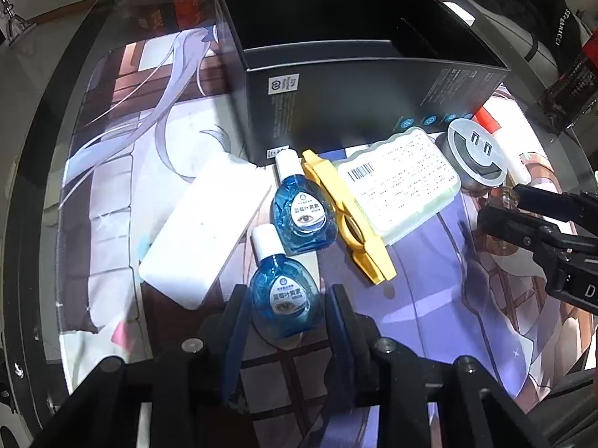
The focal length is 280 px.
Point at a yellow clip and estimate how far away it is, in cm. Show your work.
Position in the image: (348, 213)
Endpoints: (313, 151), (384, 280)
Span in the image = sqrt((384 - 313)^2 + (280 - 151)^2) = 147 px
Physical span: about 7.6 cm
Distance = focal length * physical span / span in the image = 280 * 7.6 / 147 = 14.5 cm
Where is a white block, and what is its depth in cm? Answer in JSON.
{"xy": [205, 227], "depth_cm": 14.1}
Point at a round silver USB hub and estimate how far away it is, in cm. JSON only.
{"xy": [477, 152], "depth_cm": 16.4}
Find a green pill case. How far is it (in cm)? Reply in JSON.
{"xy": [401, 186], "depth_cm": 14.7}
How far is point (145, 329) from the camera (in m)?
0.126
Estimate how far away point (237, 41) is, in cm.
10.1
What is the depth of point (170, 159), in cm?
16.2
